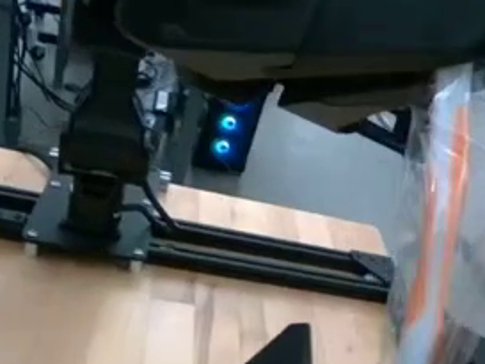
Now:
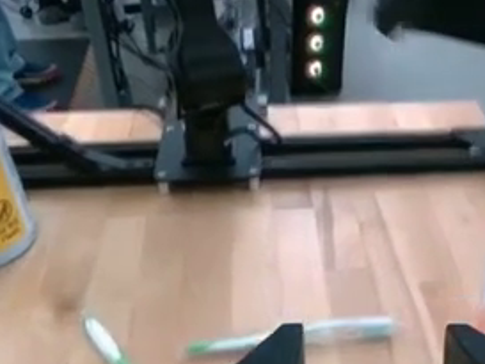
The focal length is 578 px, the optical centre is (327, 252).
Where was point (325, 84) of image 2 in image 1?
[229, 163]
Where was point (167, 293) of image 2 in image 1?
out of view
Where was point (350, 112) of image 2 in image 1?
[252, 208]
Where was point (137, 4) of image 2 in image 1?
[54, 35]
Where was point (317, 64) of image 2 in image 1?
[224, 143]
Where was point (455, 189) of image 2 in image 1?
[345, 314]
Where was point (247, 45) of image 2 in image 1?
[159, 107]
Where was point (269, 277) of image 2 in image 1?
out of view
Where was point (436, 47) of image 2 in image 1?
[341, 155]
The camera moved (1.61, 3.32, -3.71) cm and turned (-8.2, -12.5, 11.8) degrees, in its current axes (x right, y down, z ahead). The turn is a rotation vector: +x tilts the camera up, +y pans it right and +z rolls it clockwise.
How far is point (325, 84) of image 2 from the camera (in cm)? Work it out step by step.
In image 1: (229, 163)
Lens distortion: small
With the camera's turn undone = (229, 163) rotated by (8.2, 12.5, -11.8) degrees = (329, 88)
Shift in x = 329 − 325 = 4 px, too small to triangulate
Depth by eye ≈ 266.4 cm
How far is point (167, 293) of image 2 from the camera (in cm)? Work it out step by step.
In image 1: out of view, so can't triangulate
Depth by eye ≈ 56.4 cm
